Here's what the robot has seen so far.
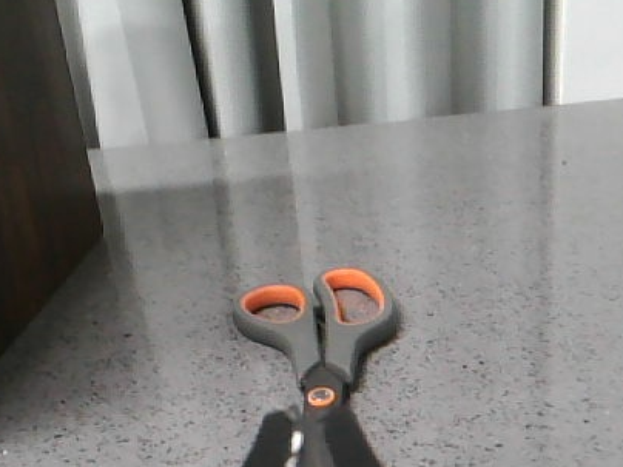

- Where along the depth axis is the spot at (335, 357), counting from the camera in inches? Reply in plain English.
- The spot at (335, 357) sits about 12.4 in away.
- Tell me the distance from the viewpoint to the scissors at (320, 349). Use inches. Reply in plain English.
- It's 12.9 in away.
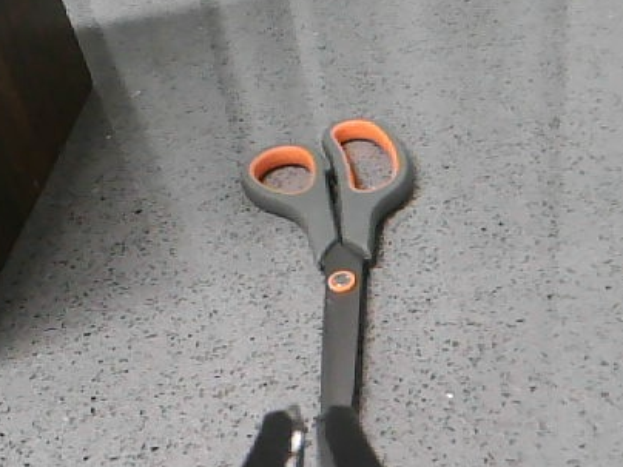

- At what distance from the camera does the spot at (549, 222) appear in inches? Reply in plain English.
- Maybe 12.2 in.
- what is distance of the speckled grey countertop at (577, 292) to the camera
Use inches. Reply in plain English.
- Its depth is about 10.9 in.
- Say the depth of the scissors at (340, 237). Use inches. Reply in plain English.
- Somewhere near 12.4 in.
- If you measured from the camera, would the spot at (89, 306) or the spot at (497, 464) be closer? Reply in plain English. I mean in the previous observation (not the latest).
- It looks like the spot at (497, 464) is nearer.
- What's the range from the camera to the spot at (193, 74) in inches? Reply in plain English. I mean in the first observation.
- It's roughly 29.1 in from the lens.
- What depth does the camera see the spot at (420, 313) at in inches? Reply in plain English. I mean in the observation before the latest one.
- About 14.5 in from the camera.
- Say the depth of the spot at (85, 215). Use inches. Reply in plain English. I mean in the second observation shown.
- The camera is 14.7 in from the spot at (85, 215).
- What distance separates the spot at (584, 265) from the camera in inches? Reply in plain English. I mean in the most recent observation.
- I'd say 11.3 in.
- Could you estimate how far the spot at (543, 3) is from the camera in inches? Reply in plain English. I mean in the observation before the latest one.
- The depth is 28.0 in.
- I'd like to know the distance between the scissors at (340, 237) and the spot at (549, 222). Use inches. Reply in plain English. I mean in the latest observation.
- Looks like 3.4 in.
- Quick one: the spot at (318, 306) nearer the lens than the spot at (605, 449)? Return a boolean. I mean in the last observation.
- False
